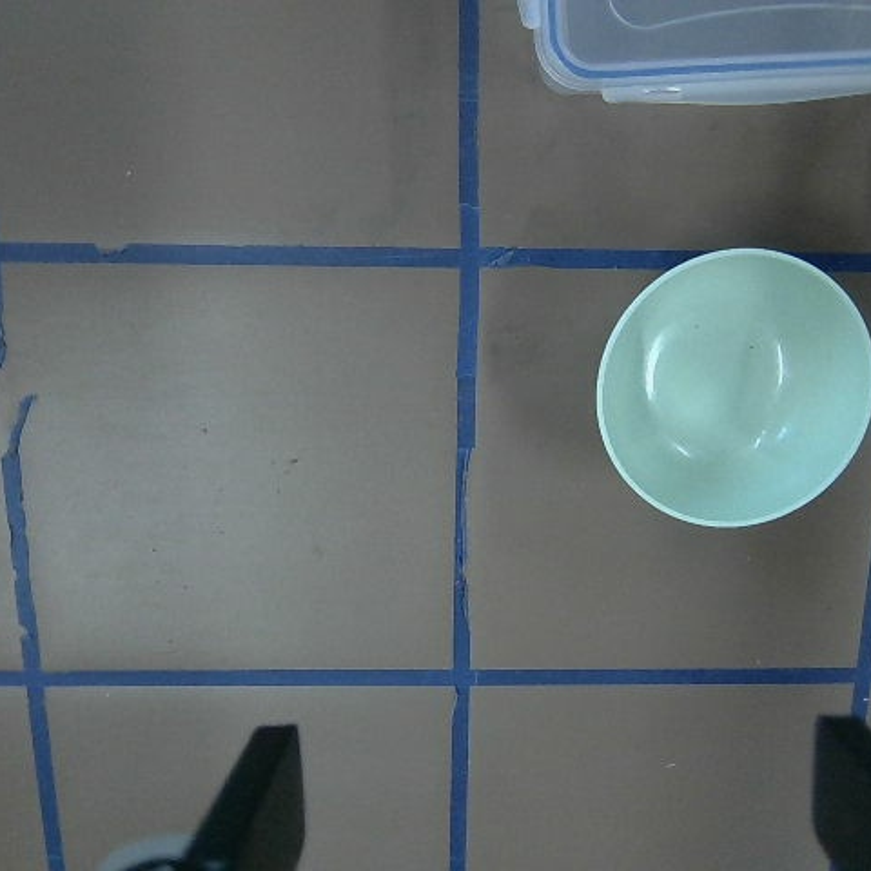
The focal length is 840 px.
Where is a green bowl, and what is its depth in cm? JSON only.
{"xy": [737, 372], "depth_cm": 45.0}
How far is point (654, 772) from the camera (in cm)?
51.2
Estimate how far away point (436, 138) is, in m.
0.426
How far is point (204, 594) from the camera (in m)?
0.476
